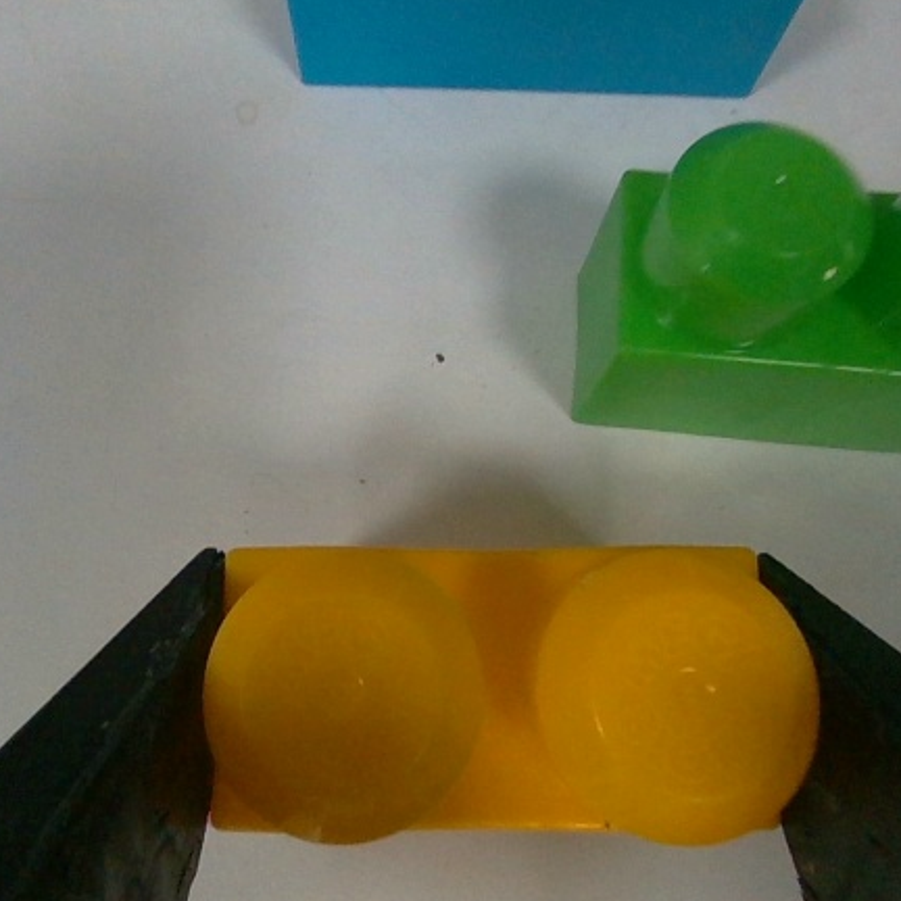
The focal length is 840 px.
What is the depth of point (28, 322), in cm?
16.0
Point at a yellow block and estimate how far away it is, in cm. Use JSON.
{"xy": [559, 689], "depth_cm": 7.6}
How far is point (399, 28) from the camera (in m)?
0.157
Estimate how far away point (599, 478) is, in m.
0.149
